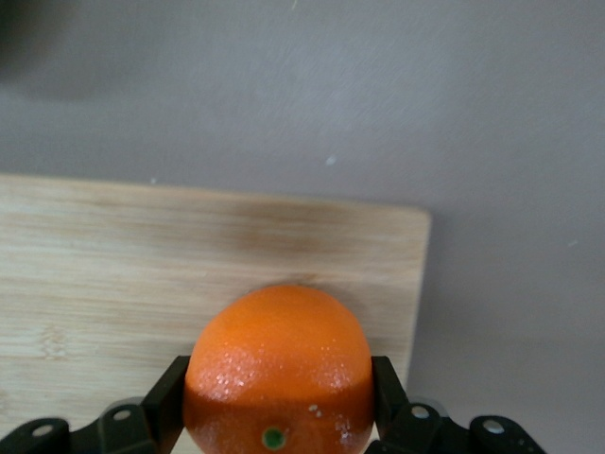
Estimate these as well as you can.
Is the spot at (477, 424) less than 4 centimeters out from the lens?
no
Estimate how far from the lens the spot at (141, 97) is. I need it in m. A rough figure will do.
It's 0.17 meters away.
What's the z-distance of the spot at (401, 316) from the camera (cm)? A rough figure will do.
I'd estimate 18 centimeters.
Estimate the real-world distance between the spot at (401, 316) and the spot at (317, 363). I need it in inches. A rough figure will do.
Straight line: 3 inches.
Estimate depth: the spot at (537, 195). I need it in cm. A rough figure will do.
Looks like 19 centimeters.
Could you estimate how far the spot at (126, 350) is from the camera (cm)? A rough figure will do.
18 centimeters from the camera.
